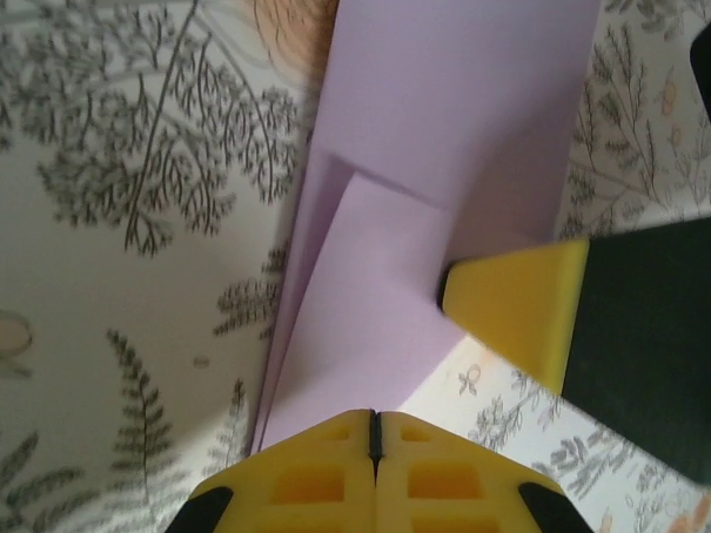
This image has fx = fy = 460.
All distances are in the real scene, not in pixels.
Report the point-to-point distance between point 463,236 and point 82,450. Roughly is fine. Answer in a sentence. The actual distance between point 463,236 and point 82,450 is close to 10 cm.
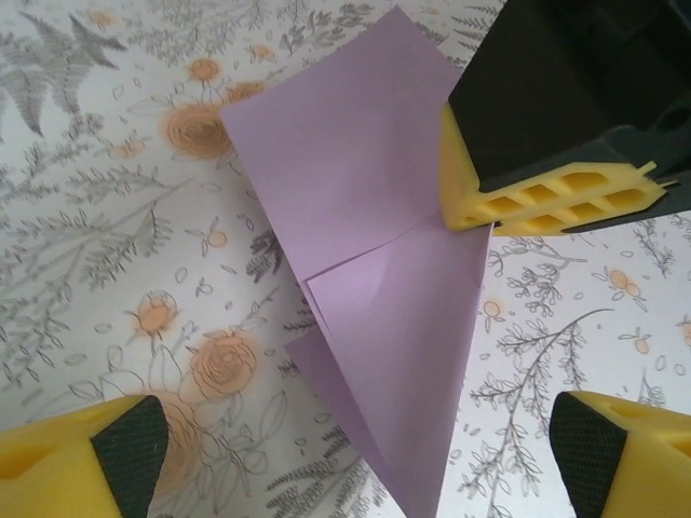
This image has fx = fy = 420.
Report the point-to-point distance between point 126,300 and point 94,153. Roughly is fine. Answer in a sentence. The actual distance between point 126,300 and point 94,153 is close to 9 cm.
